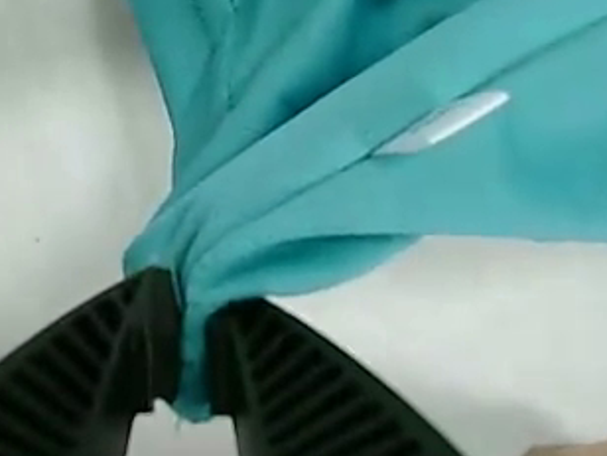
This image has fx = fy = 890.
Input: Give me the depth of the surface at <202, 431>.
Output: 244 millimeters.
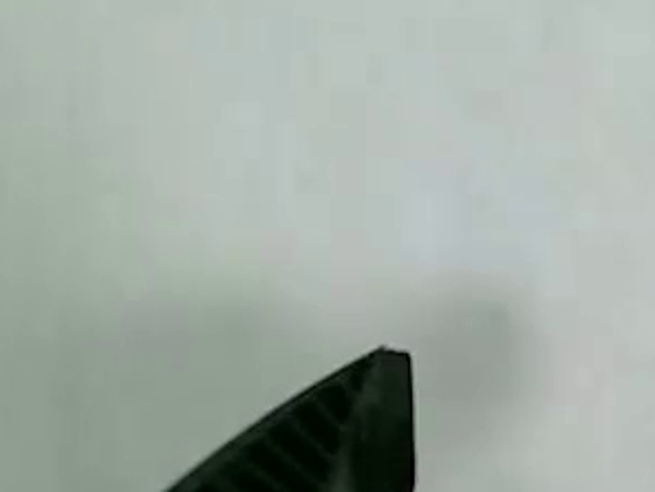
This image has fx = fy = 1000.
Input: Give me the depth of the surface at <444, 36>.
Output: 173 millimeters.
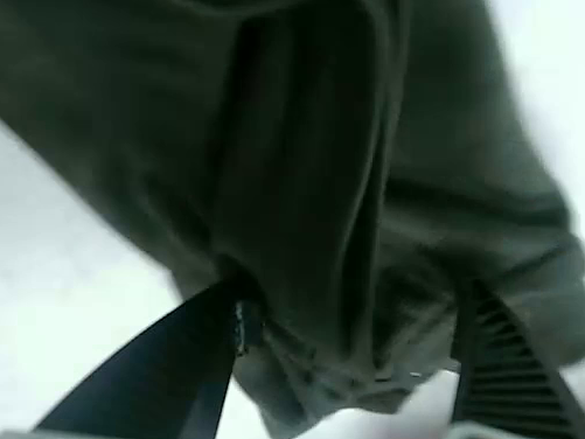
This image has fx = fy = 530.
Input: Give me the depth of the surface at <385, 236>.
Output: 136 millimeters.
